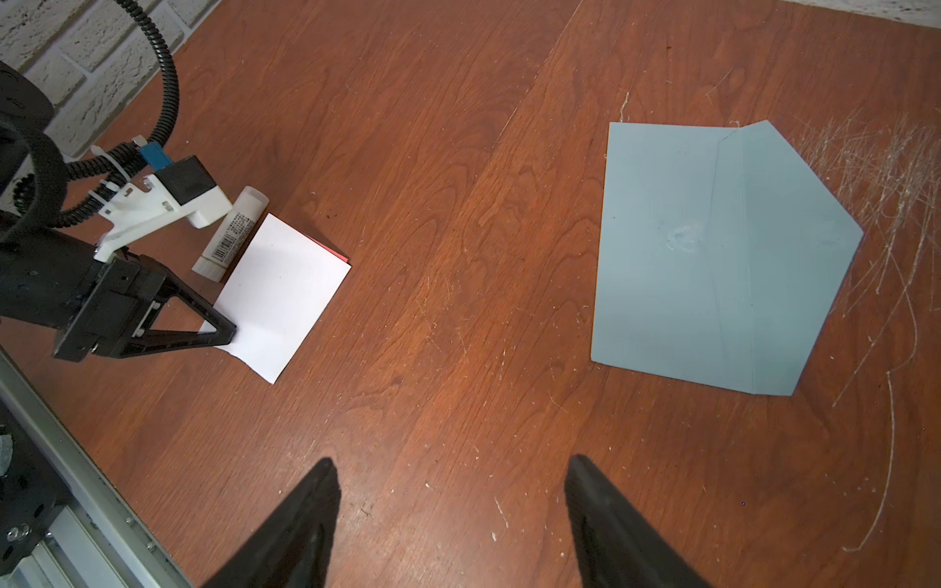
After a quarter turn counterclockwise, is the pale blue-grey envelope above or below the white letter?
Above

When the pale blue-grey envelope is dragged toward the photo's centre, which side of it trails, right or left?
Right

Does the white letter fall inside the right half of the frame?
No

